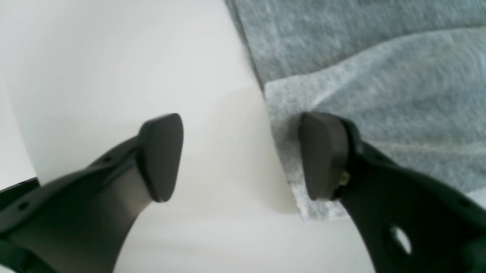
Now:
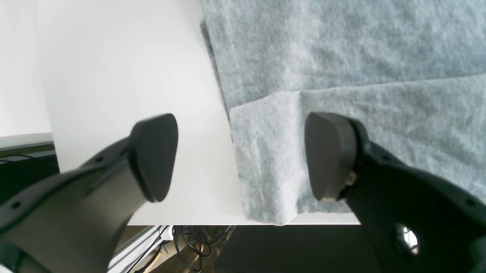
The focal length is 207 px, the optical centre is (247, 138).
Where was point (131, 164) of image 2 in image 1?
on the gripper
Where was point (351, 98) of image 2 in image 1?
hidden
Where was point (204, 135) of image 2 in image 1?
[199, 212]
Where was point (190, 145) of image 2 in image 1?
[186, 221]
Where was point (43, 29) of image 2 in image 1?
[22, 95]
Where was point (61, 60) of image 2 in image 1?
[46, 128]
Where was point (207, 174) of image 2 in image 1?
[208, 250]
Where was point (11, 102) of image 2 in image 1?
[12, 159]
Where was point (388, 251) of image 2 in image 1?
on the gripper
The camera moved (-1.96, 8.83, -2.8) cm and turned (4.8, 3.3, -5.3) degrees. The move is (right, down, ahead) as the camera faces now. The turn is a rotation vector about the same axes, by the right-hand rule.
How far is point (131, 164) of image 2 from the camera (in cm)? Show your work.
Same point in image 1: it moves with the camera, so can't triangulate
Depth ≈ 7.4 cm
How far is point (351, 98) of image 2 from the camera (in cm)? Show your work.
Same point in image 1: hidden, so can't triangulate
Depth ≈ 17.6 cm
